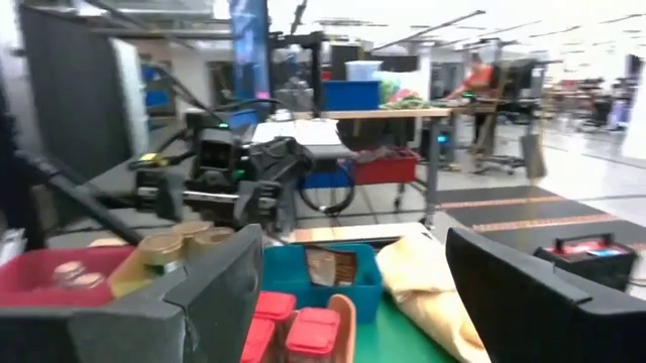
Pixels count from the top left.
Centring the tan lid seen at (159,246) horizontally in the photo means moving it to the right.
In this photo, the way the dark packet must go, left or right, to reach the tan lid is left.
